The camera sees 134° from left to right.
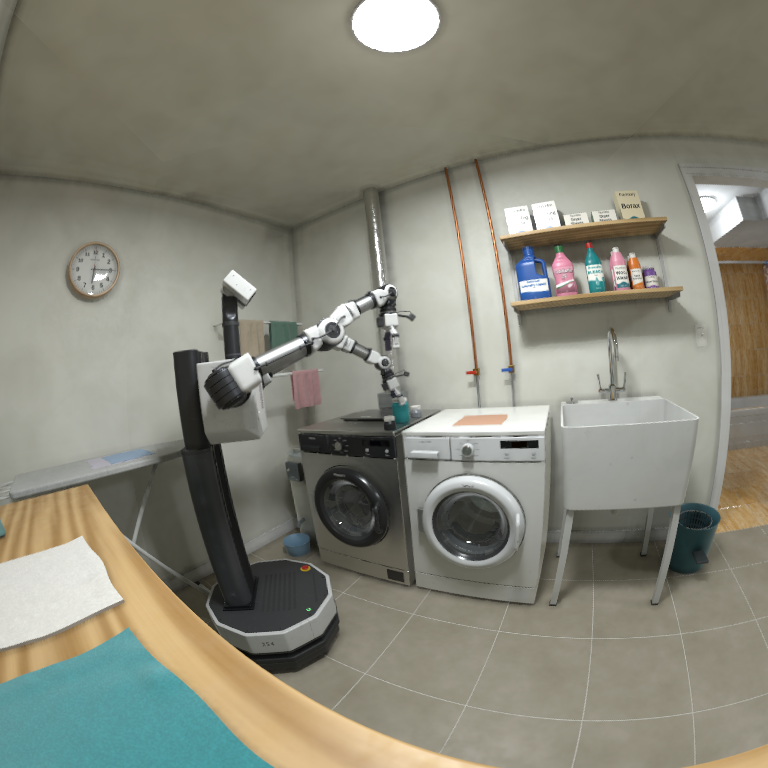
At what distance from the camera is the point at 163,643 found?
0.196 metres

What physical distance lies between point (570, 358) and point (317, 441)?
138.8 cm

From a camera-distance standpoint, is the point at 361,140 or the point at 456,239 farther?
the point at 456,239

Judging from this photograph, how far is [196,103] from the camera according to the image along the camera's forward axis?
84.1cm

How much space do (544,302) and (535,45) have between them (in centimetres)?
117.1

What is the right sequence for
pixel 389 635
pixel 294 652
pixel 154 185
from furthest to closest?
1. pixel 154 185
2. pixel 389 635
3. pixel 294 652

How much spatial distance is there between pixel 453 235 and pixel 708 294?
1.515 metres

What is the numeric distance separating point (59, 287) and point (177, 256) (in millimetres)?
748

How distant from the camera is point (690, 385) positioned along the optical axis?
1.170 metres

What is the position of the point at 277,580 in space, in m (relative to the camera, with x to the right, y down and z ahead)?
(-0.473, 0.872, 1.221)

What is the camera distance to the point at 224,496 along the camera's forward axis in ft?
3.509

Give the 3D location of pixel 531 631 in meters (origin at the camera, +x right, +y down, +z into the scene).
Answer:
(0.611, 1.025, 0.987)

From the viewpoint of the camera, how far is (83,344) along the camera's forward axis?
110.9 centimetres

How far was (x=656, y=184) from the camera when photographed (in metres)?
1.100

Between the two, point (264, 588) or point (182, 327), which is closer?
point (264, 588)

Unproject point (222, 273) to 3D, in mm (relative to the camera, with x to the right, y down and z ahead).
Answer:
(-1045, -715, 1861)

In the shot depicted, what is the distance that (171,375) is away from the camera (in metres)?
1.557

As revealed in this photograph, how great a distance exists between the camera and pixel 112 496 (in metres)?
1.179

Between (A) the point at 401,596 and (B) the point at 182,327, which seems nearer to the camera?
(A) the point at 401,596

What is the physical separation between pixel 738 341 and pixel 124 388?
5.561 meters

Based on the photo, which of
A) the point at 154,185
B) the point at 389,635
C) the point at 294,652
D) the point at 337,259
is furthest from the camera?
the point at 337,259

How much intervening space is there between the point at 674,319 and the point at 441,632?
1.865 meters

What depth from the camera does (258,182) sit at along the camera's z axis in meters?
1.612
